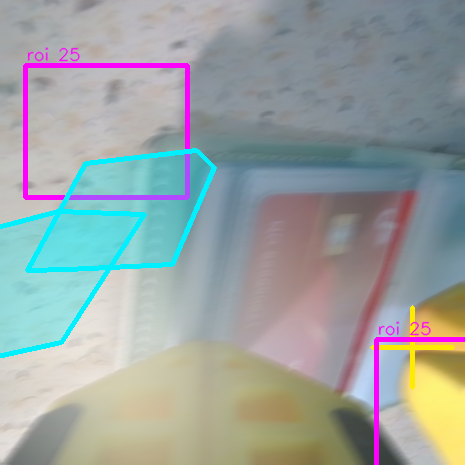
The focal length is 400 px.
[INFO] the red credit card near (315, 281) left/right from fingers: Right: 27mm.
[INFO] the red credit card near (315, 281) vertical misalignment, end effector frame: Up: 14mm.
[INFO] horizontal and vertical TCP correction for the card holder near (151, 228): Left: 11mm, up: 35mm.
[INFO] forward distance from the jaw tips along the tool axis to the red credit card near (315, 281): 14mm.
